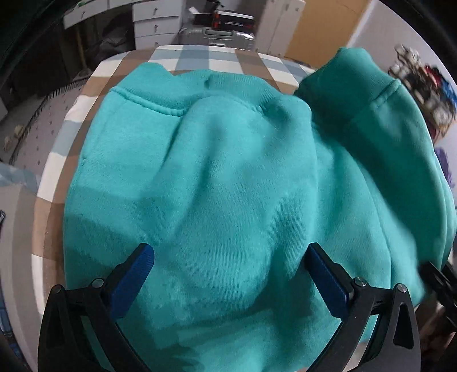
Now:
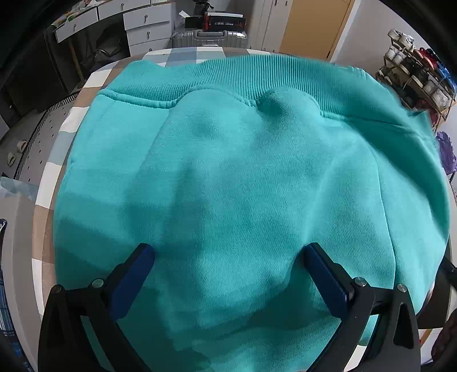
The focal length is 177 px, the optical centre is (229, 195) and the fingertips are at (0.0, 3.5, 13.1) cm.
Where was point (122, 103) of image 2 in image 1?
[134, 104]
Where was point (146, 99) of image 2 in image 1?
[158, 104]
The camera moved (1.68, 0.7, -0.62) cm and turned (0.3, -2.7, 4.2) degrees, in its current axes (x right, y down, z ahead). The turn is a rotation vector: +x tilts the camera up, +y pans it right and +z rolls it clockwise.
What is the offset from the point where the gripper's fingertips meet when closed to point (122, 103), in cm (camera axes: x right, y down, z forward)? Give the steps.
In image 1: (134, 104)
Lens distortion: too large to triangulate
Estimated depth ≈ 21.2 cm
Right of the camera ≈ -16.7 cm
Down from the camera ≈ -14.5 cm
Offset = (right, down, depth) - fingertips = (-16.7, -14.5, 21.2) - (0.0, 3.5, 13.1) = (-16.7, -18.0, 8.1) cm
Between the fingers? no
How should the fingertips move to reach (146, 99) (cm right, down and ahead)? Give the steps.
In image 1: (158, 104)
Lens distortion: too large to triangulate
Estimated depth ≈ 15.5 cm
Right of the camera ≈ -8.9 cm
Down from the camera ≈ -10.4 cm
Offset = (right, down, depth) - fingertips = (-8.9, -10.4, 15.5) - (0.0, 3.5, 13.1) = (-8.9, -13.9, 2.4) cm
Between the fingers? no
